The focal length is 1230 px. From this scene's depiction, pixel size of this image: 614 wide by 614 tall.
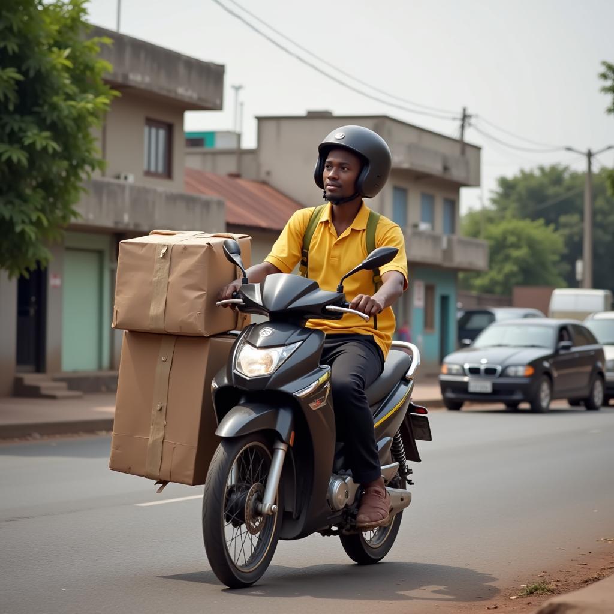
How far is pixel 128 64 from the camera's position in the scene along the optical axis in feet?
83.1

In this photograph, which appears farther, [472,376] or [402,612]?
[472,376]

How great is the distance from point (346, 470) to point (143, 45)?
21.0m

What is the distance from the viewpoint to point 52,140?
16734mm

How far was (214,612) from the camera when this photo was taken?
213 inches

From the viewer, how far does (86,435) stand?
16312mm

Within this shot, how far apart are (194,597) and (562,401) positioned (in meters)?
22.0

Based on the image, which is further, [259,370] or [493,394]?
[493,394]

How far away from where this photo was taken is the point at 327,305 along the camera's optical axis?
5.68m

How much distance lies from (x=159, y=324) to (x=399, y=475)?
1.77 meters

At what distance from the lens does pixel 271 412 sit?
562 cm

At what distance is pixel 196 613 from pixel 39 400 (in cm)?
1714

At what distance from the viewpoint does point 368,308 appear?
5652 mm

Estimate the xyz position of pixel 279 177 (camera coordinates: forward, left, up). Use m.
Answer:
(40.38, 0.89, 4.26)

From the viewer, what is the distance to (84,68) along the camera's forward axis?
17.4 m

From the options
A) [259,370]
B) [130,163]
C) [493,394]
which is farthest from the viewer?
[130,163]

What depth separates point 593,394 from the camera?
23281mm

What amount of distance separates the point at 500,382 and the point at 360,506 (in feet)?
49.9

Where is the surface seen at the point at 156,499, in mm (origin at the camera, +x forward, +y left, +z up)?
(9547, 1165, -1490)

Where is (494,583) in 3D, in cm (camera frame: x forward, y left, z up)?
(644, -98, -144)

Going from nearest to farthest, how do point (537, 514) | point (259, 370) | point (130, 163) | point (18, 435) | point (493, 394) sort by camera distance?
point (259, 370) < point (537, 514) < point (18, 435) < point (493, 394) < point (130, 163)

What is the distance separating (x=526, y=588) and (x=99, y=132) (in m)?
20.9

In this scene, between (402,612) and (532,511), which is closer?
(402,612)
